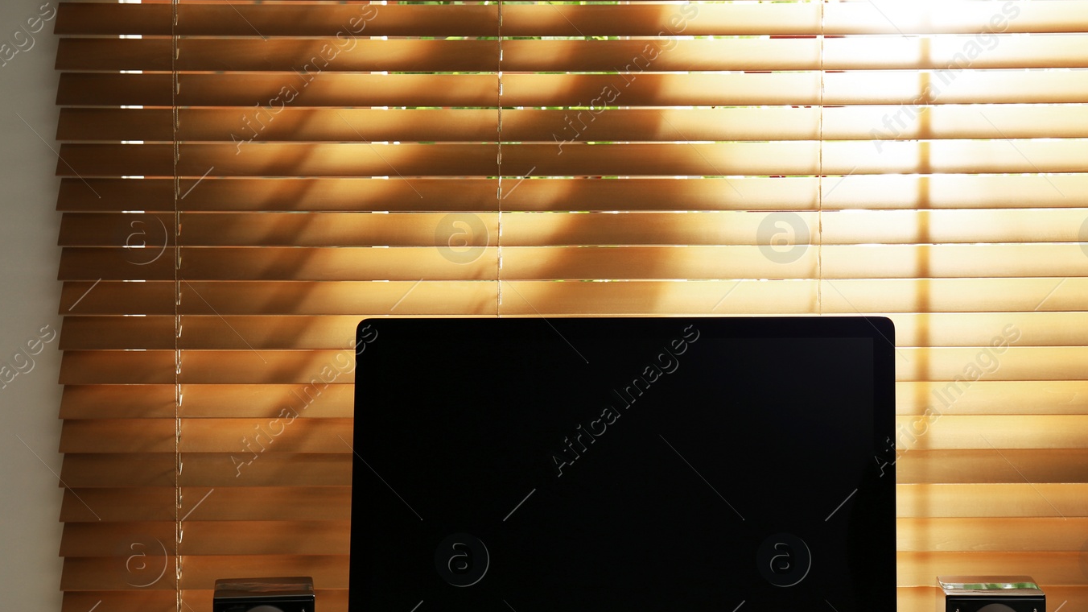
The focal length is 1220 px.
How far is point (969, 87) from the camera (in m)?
1.66
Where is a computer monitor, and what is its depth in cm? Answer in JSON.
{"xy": [622, 517], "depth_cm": 145.4}
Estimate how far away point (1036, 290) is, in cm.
166.1
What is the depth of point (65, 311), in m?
1.64
